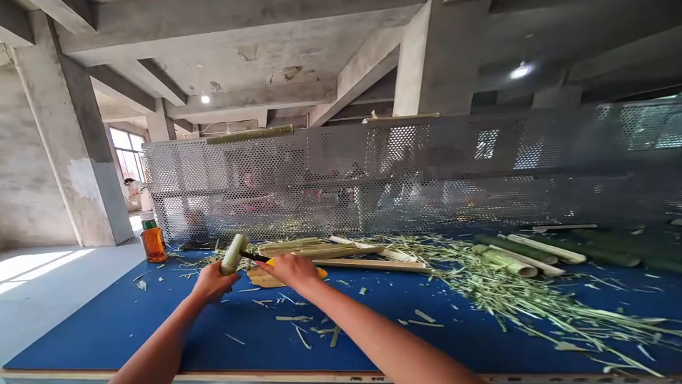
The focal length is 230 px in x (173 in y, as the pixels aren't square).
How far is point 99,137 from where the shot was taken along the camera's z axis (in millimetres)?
2267

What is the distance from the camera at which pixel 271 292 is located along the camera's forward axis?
441 millimetres

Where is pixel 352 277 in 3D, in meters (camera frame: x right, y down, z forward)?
(0.030, 0.269, 0.570)

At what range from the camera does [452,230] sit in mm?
1124

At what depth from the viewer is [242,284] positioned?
452 mm

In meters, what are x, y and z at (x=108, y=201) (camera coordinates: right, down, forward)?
(-3.403, 0.093, 2.466)

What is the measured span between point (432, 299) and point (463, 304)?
1.72 inches

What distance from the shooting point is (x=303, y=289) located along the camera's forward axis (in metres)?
0.376

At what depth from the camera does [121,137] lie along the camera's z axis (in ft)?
18.726

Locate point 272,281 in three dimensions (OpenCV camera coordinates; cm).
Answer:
(-14.0, 26.9, 47.7)

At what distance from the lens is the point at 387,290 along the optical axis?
0.533 meters

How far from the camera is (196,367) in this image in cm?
22.3

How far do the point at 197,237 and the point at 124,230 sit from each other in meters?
3.677

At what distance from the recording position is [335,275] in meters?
0.570
